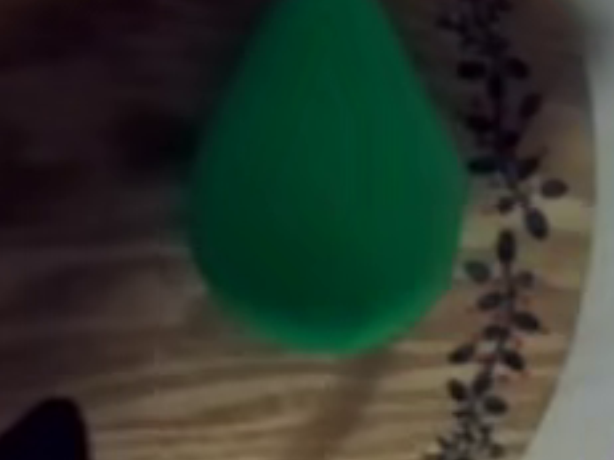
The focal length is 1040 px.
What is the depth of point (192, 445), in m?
0.262
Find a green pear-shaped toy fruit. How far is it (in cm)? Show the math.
Location: (325, 187)
Edges: (262, 336), (403, 53)
Size in the image = √((403 − 262)² + (336 − 53)²) = 316 px
Actual size ≈ 6.6 cm
Distance = focal length × actual size ÷ size in the image = 1040 × 6.6 ÷ 316 = 21.7 cm
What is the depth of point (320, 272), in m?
0.206
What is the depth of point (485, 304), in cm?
26.4
